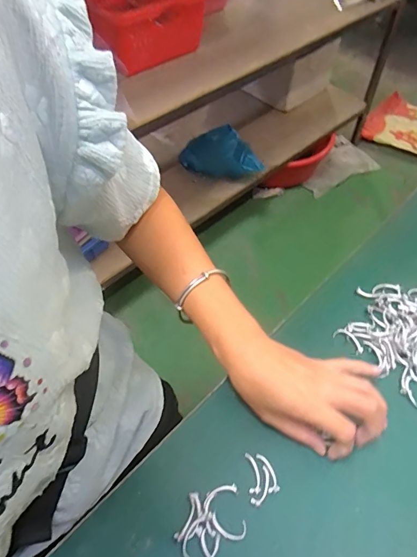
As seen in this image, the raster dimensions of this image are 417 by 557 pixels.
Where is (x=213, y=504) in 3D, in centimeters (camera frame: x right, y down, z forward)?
(0.4, 17.8, 31.0)

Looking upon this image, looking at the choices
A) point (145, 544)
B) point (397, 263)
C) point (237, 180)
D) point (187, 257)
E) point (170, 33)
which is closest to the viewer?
point (145, 544)

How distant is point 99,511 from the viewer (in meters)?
0.308

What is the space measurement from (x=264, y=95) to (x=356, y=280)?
1.299 metres

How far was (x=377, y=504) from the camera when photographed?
0.318 meters

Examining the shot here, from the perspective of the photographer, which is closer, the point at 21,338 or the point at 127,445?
the point at 21,338

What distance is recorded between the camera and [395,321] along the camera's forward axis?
0.410m

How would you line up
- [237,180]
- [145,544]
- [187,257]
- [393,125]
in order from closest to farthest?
[145,544], [187,257], [237,180], [393,125]

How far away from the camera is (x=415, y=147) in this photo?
1.651 metres

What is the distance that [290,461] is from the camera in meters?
0.333

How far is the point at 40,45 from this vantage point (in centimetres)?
20.8

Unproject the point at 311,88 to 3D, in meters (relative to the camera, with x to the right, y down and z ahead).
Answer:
(0.405, -0.745, 1.551)

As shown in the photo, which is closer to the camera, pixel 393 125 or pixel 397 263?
pixel 397 263

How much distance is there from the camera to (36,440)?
0.237m

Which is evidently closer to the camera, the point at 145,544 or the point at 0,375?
the point at 0,375

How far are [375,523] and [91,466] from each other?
0.843ft

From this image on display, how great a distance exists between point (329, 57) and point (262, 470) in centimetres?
153.9

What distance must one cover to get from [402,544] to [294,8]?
1.382 metres

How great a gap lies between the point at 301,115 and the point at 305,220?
37.1cm

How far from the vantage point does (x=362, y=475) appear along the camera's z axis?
1.086 ft

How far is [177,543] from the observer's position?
29.5cm

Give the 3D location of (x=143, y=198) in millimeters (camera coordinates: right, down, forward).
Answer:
(-60, -74, 363)

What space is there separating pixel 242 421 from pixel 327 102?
5.012 ft
